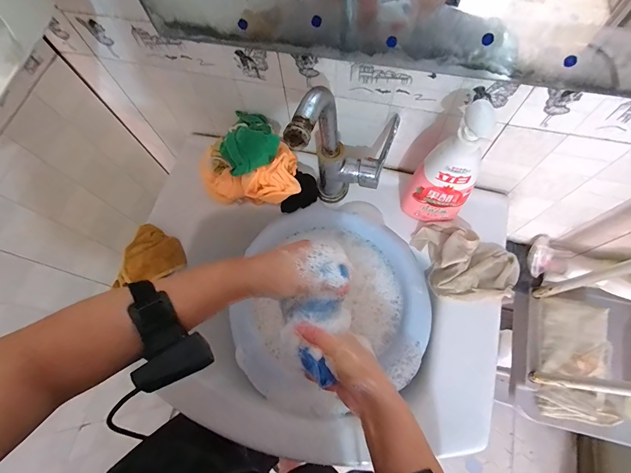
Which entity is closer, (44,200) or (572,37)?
(572,37)

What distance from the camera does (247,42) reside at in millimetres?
405

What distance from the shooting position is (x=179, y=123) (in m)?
0.603

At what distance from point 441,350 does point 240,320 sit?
30.3 cm

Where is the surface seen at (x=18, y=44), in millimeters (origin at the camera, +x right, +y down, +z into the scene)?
(-278, -180, 309)

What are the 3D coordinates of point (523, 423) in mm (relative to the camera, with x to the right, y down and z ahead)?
(710, 636, 1123)

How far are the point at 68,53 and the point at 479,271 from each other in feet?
2.297

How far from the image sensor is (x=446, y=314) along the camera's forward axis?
0.490 meters

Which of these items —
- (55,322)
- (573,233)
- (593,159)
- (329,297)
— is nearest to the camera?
(55,322)

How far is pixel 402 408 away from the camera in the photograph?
333 mm

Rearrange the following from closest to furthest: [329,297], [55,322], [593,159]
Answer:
[55,322] < [329,297] < [593,159]

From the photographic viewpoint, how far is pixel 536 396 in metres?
0.668

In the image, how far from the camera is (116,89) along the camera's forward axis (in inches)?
21.80

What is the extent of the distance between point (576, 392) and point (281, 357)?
0.584 metres

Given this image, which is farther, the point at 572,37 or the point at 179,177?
the point at 179,177

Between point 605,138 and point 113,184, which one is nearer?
point 605,138

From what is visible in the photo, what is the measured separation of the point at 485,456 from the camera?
108.4cm

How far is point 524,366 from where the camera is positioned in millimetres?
680

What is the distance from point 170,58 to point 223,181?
18.3 cm

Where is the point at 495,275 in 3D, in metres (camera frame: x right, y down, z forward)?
(0.264, 0.057, 0.484)

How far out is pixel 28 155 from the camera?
0.498 metres

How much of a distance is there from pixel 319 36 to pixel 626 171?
441 millimetres

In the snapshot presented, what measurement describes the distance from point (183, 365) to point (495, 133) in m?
0.470
